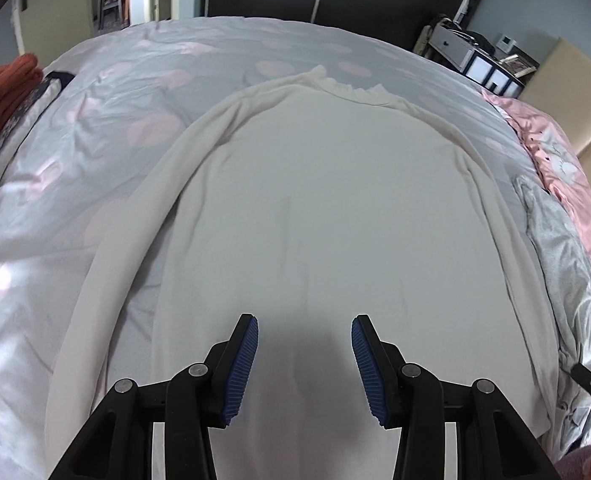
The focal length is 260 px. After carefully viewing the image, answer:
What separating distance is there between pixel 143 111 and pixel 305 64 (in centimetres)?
31.2

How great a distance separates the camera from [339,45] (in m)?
0.543

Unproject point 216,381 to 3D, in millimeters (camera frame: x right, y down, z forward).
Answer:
(-26, 45, 72)

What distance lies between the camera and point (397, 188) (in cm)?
28.0

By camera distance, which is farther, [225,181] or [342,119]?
[342,119]

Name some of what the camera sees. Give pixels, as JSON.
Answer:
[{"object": "bed", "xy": [50, 229]}]

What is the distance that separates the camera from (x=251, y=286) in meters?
0.197

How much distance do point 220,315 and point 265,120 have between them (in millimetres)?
234

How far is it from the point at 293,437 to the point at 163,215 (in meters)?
0.199

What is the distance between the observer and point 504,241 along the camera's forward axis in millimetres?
283

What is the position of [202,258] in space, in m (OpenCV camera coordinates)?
(-0.075, 0.014, 0.201)

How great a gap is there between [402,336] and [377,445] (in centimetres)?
9.6

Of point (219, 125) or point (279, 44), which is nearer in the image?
point (219, 125)

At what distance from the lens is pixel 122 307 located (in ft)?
0.563

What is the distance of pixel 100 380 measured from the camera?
139 millimetres

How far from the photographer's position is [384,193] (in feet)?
0.891

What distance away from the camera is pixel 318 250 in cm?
22.3

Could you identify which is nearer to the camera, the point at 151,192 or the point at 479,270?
the point at 151,192
